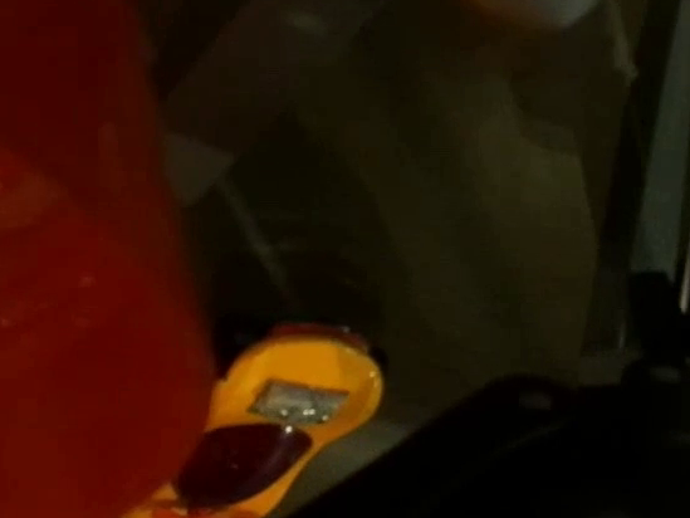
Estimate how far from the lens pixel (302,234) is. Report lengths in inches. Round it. 7 in.
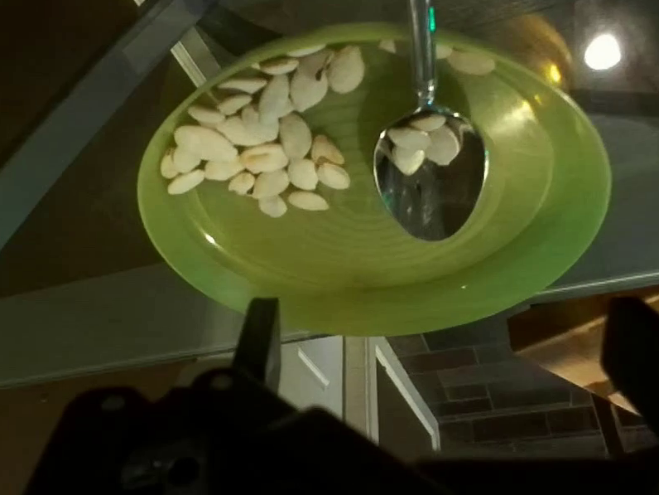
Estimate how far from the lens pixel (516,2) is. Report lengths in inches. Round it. 8 in.
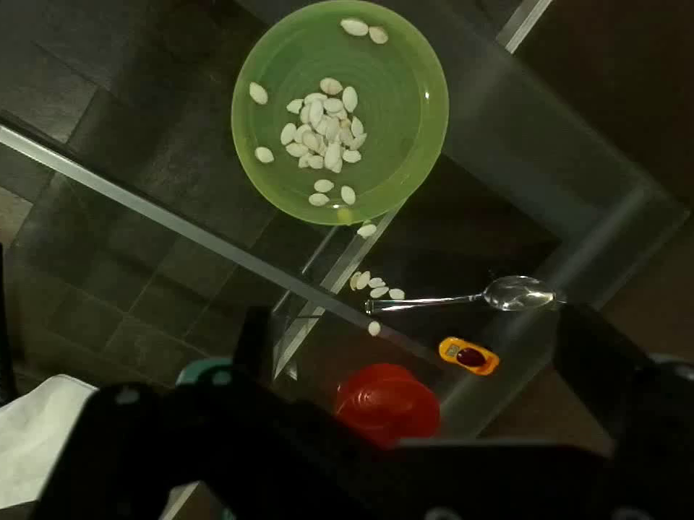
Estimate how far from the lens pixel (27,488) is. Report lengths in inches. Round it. 23 in.
